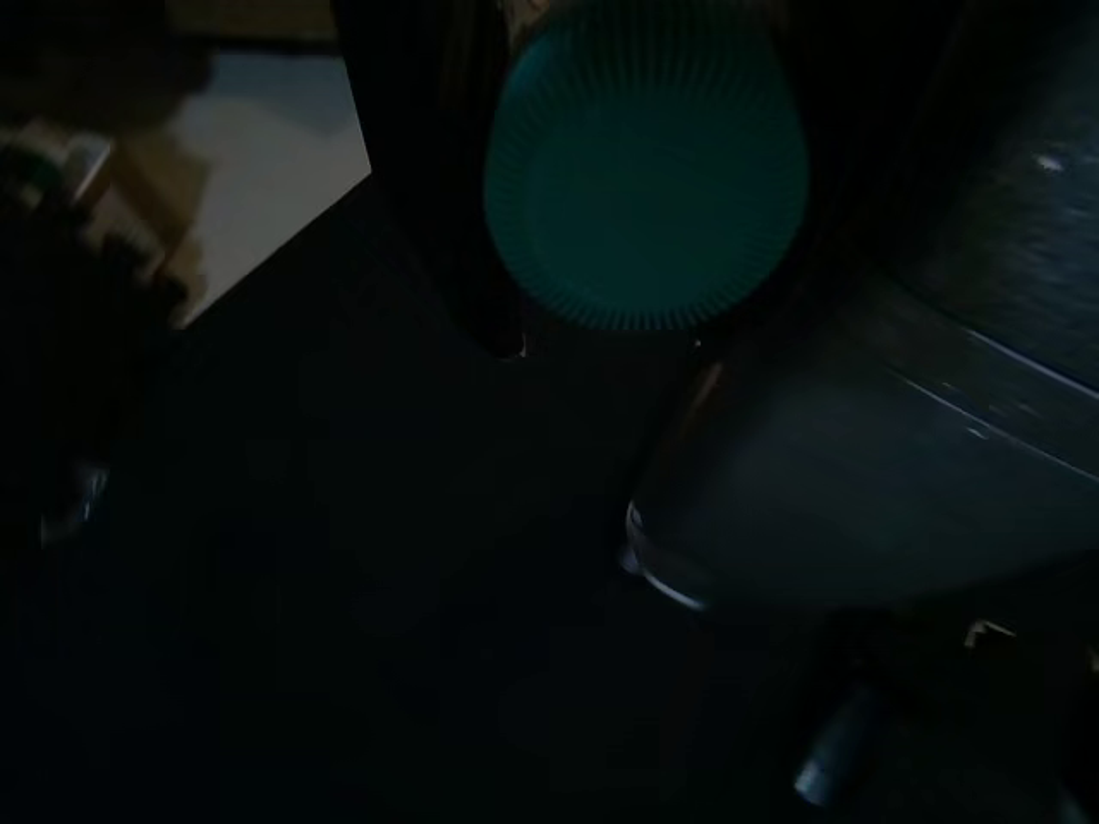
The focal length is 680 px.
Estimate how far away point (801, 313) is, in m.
0.088
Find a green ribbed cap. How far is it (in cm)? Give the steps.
Position in the image: (646, 181)
Opposite edges: (488, 164), (806, 164)
Apparent span = 806 - 488 = 318 px
Physical span ≈ 3.4 cm
Depth = focal length * physical span / apparent span = 680 * 3.4 / 318 = 7.3 cm
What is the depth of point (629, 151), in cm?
6.5
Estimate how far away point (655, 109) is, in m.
0.063
